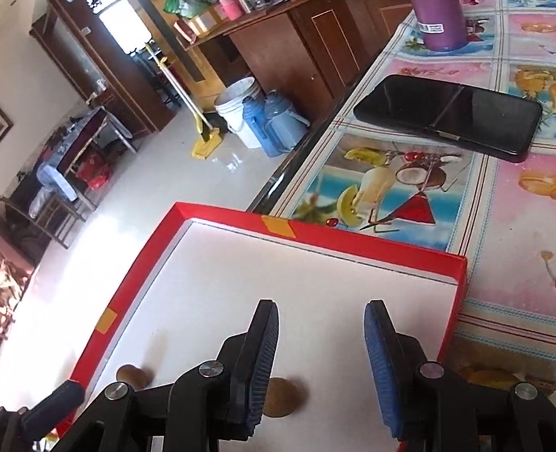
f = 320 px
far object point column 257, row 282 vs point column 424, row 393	Point column 257, row 282.
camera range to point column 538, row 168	17.1 cm.
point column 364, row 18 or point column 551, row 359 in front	Point column 551, row 359.
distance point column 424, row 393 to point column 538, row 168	19.9 cm.
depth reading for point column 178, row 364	21.3 cm.
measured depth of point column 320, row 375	15.9 cm.
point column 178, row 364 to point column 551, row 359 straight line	23.7 cm.
